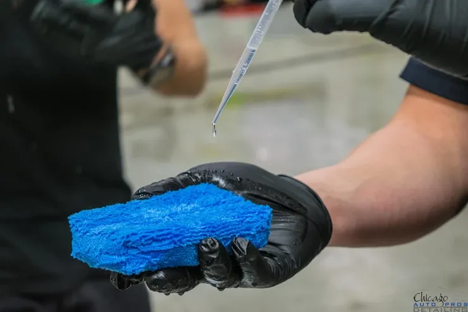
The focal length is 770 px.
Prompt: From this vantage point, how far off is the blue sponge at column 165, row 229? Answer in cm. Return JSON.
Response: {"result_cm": 45.7}

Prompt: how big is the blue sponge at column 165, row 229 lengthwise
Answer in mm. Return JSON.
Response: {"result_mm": 122}

